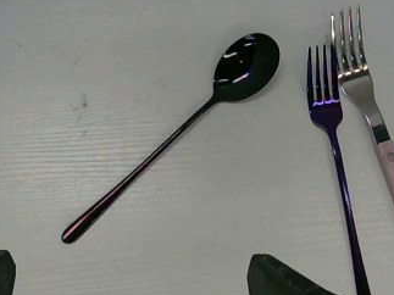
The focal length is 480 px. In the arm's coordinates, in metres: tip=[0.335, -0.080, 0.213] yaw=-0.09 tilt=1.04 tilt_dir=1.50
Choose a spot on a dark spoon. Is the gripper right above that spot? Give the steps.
Dark spoon: at (171, 140)
Going straight down, the gripper lands at: (146, 276)
Offset right in the picture ≈ 0.017 m
Offset up in the picture ≈ 0.099 m
Picture right, in the arm's axes = (cos(yaw), sin(yaw)) = (cos(-0.09), sin(-0.09)) = (0.996, -0.090)
Picture up, in the arm's axes = (-sin(yaw), cos(yaw)) = (0.090, 0.996)
Move = offset right × picture right + offset up × picture up = 0.017 × (0.996, -0.090) + 0.099 × (0.090, 0.996) = (0.026, 0.097) m
New position = tip + move = (0.335, -0.080) + (0.026, 0.097) = (0.361, 0.017) m
Length of the move = √(0.026² + 0.097²) = 0.100 m
Lined up (within 0.02 m)? 0.100 ≥ 0.02, so no
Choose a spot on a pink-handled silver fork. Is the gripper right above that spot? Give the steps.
Pink-handled silver fork: at (390, 171)
Going straight down, the gripper lands at: (146, 276)
Offset right in the picture ≈ 0.172 m
Offset up in the picture ≈ 0.075 m
Picture right, in the arm's axes = (cos(yaw), sin(yaw)) = (cos(-0.09), sin(-0.09)) = (0.996, -0.090)
Picture up, in the arm's axes = (-sin(yaw), cos(yaw)) = (0.090, 0.996)
Move = offset right × picture right + offset up × picture up = 0.172 × (0.996, -0.090) + 0.075 × (0.090, 0.996) = (0.178, 0.059) m
New position = tip + move = (0.335, -0.080) + (0.178, 0.059) = (0.513, -0.021) m
Length of the move = √(0.178² + 0.059²) = 0.188 m
Lined up (within 0.02 m)? 0.188 ≥ 0.02, so no
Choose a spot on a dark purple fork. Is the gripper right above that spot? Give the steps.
Dark purple fork: at (327, 116)
Going straight down, the gripper lands at: (146, 276)
Offset right in the picture ≈ 0.131 m
Offset up in the picture ≈ 0.116 m
Picture right, in the arm's axes = (cos(yaw), sin(yaw)) = (cos(-0.09), sin(-0.09)) = (0.996, -0.090)
Picture up, in the arm's axes = (-sin(yaw), cos(yaw)) = (0.090, 0.996)
Move = offset right × picture right + offset up × picture up = 0.131 × (0.996, -0.090) + 0.116 × (0.090, 0.996) = (0.141, 0.104) m
New position = tip + move = (0.335, -0.080) + (0.141, 0.104) = (0.476, 0.024) m
Length of the move = √(0.141² + 0.104²) = 0.175 m
Lined up (within 0.02 m)? 0.175 ≥ 0.02, so no
